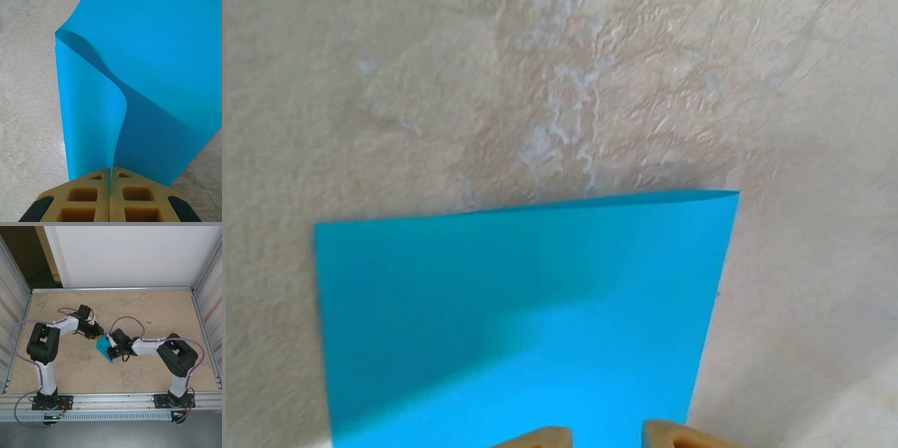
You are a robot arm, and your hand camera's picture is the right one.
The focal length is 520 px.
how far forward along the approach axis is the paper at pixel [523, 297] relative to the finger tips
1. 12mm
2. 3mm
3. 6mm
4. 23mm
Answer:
4. 23mm
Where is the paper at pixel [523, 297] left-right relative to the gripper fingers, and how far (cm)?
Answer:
Left: 1.6cm.
